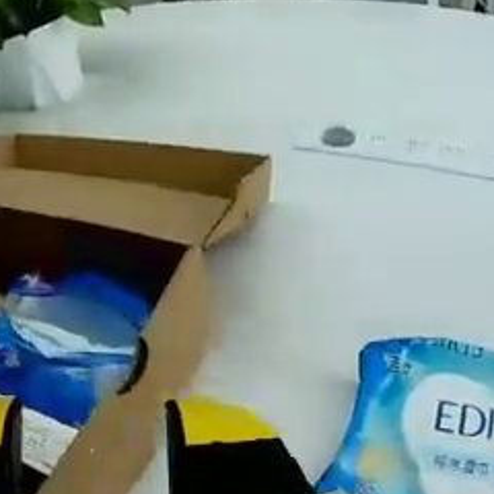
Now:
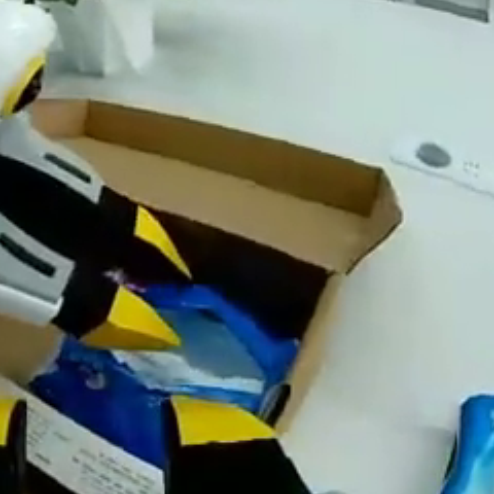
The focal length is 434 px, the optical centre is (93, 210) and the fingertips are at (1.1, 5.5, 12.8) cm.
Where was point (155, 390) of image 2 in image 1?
[54, 359]
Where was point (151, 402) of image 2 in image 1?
[58, 371]
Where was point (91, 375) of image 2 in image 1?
[8, 356]
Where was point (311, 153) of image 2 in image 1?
[185, 150]
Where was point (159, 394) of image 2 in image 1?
[61, 363]
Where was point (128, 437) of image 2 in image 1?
[43, 402]
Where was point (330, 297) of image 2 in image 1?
[187, 268]
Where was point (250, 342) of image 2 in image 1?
[133, 317]
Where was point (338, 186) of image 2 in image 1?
[210, 175]
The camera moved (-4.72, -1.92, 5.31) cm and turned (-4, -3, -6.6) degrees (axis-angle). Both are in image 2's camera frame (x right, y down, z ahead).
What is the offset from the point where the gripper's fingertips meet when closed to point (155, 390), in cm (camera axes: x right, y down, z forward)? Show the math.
Match in image 1: (54, 359)
Lens distortion: too large to triangulate
Depth ≈ 19.4 cm
Right of the camera ≈ 3.0 cm
Down from the camera ≈ 8.6 cm
From the fingertips = (right, down, depth) - fingertips = (3.0, 8.6, 19.4) - (1.1, 5.5, 12.8) = (1.9, 3.1, 6.6) cm
Would closing now pinch that exact spot? no
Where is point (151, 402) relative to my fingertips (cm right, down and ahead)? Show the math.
Match in image 1: (58, 371)
Lens distortion: too large to triangulate
Depth ≈ 19.0 cm
Right of the camera ≈ 2.7 cm
Down from the camera ≈ 9.1 cm
From the fingertips = (right, down, depth) - fingertips = (2.7, 9.1, 19.0) - (1.1, 5.5, 12.8) = (1.6, 3.6, 6.2) cm
Would closing now pinch that exact spot? no
